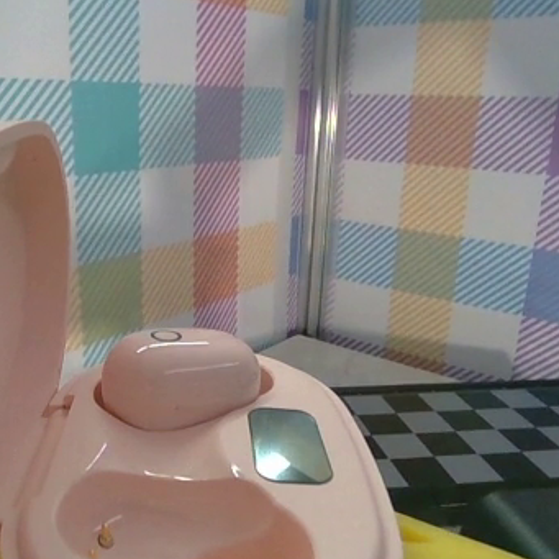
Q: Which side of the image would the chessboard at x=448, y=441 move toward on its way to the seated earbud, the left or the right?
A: left
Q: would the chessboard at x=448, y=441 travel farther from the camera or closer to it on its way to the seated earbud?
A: closer
